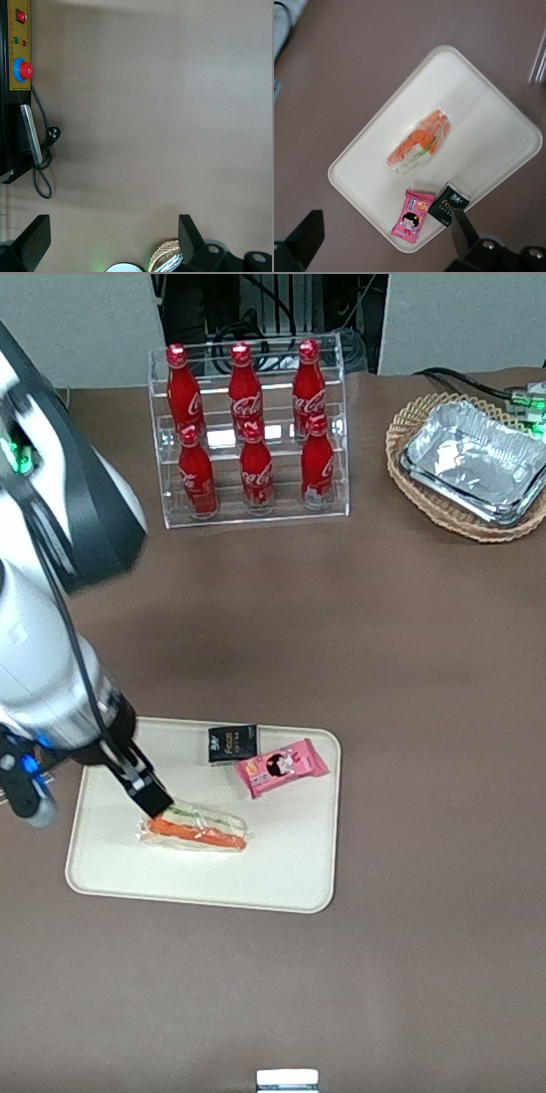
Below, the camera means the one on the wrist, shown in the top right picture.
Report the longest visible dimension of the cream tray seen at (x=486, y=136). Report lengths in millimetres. 384 mm
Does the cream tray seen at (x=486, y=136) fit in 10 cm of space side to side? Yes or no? no
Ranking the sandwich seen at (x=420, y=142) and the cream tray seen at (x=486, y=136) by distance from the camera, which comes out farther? the cream tray
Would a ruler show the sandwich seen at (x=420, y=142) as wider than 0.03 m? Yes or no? yes
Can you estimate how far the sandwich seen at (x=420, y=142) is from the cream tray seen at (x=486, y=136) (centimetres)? 14.8 cm
